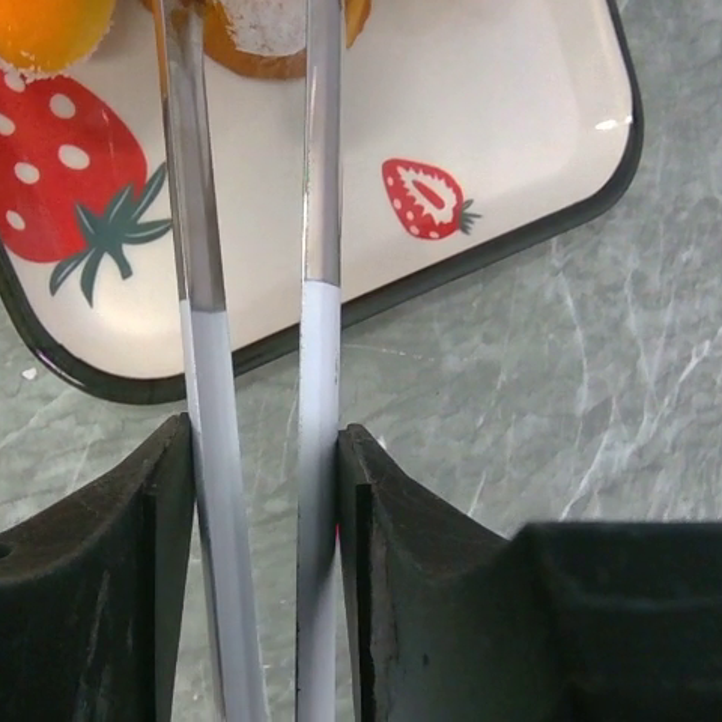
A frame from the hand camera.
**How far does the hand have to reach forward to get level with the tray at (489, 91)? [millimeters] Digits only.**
174

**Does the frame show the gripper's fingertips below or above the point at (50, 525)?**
above

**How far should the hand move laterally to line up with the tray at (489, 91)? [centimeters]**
right by 8

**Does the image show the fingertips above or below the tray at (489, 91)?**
below

